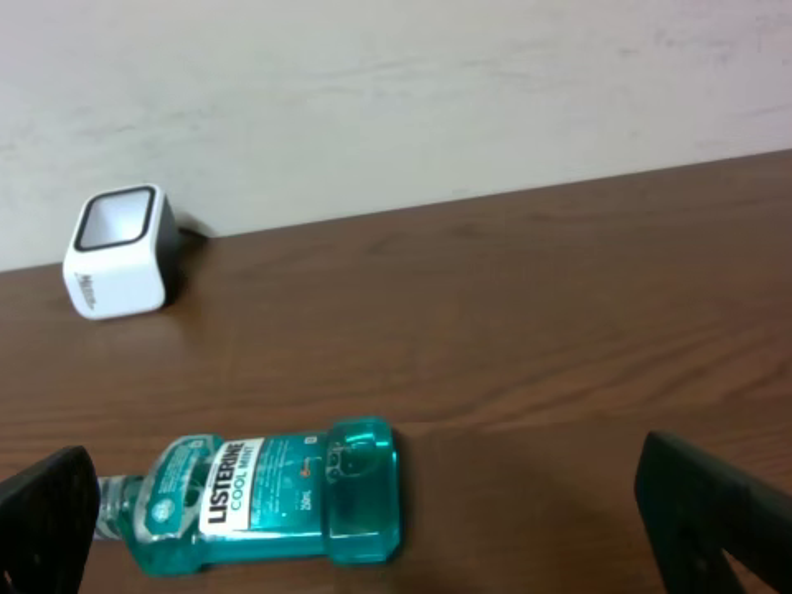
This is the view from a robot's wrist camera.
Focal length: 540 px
A shout from the camera bounces off each object. Which of the teal plastic mouthwash bottle seen at (284, 495) or the white cube-shaped scanner seen at (119, 263) sends its echo back quicker?
A. the teal plastic mouthwash bottle B. the white cube-shaped scanner

A

Which is horizontally closer to the image's right edge, the teal plastic mouthwash bottle seen at (284, 495) or the white cube-shaped scanner seen at (119, 263)?
A. the white cube-shaped scanner B. the teal plastic mouthwash bottle

B

Do you agree or disagree: the gripper isn't to the left of the white cube-shaped scanner seen at (119, 263) in the wrist camera image.
A. agree B. disagree

A

Suppose the gripper picks items starting from the bottom of the frame and working up. Which of the white cube-shaped scanner seen at (119, 263) or the teal plastic mouthwash bottle seen at (284, 495) does it pick first?
A. the white cube-shaped scanner B. the teal plastic mouthwash bottle

B

Comparing closeness to the camera, which of these claims is a mistake: the teal plastic mouthwash bottle seen at (284, 495) is nearer or the white cube-shaped scanner seen at (119, 263) is nearer?
A. the white cube-shaped scanner is nearer B. the teal plastic mouthwash bottle is nearer

A

